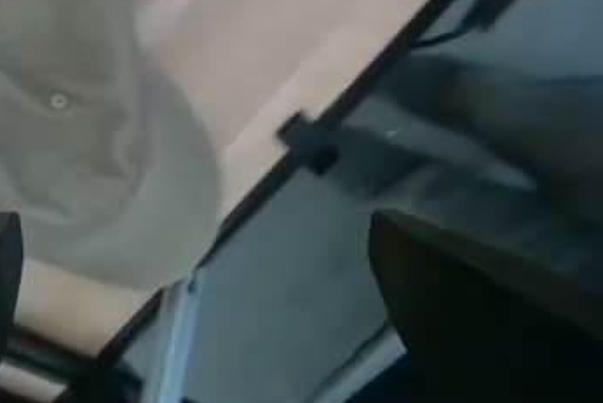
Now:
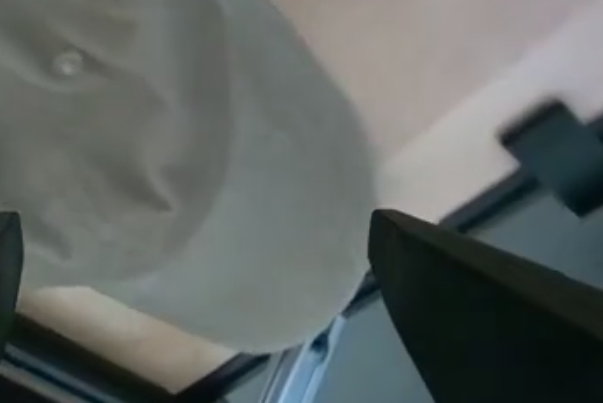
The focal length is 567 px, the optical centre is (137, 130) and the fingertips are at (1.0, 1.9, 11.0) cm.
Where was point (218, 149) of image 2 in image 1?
[148, 145]
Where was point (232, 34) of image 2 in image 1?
[146, 82]
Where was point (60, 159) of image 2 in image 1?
[56, 157]
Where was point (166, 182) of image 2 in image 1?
[128, 163]
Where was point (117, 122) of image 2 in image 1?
[89, 133]
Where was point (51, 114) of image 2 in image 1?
[50, 131]
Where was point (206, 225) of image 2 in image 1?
[141, 193]
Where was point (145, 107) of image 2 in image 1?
[109, 122]
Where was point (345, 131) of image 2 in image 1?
[201, 138]
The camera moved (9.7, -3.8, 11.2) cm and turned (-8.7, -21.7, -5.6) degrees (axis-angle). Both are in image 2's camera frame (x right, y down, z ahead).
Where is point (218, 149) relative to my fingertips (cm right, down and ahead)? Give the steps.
In image 1: (148, 145)
Lens distortion: small
Corrected for the turn = (148, 145) rotated by (8.7, 21.7, 5.6) degrees = (379, 68)
Parallax in x = 379 - 218 = 161 px
Pixels from centre = 379 - 137 = 242 px
Depth = (focal length * move right - pixels from centre * move ahead) / parallax = (567 * 9.7 - 242 * 11.2) / 161 = (5499.9 - 2710.4) / 161 = 2789.5 / 161 = 17.3 cm
Right of the camera = (x - centre x) * depth / focal length = (218 - 137) * 17.3 / 567 = 2.5 cm
Down from the camera = (y - centre y) * depth / focal length = (149 - 130) * 17.3 / 567 = 0.6 cm
From the fingertips = (right, down, depth) - fingertips = (2.5, 0.6, 17.3) - (1.0, 1.9, 11.0) = (1.5, -1.3, 6.3) cm
Between the fingers? no
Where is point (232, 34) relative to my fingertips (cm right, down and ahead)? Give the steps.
In image 1: (146, 82)
Lens distortion: small
Corrected for the turn = (146, 82) rotated by (8.7, 21.7, 5.6) degrees = (387, -3)
Parallax in x = 387 - 232 = 155 px
Pixels from centre = 387 - 137 = 250 px
Depth = (focal length * move right - pixels from centre * move ahead) / parallax = (567 * 9.7 - 250 * 11.2) / 155 = (5499.9 - 2800) / 155 = 2699.9 / 155 = 17.4 cm
Right of the camera = (x - centre x) * depth / focal length = (232 - 137) * 17.4 / 567 = 2.9 cm
Down from the camera = (y - centre y) * depth / focal length = (34 - 130) * 17.4 / 567 = -2.9 cm
From the fingertips = (right, down, depth) - fingertips = (2.9, -2.9, 17.4) - (1.0, 1.9, 11.0) = (1.9, -4.8, 6.4) cm
Between the fingers? no
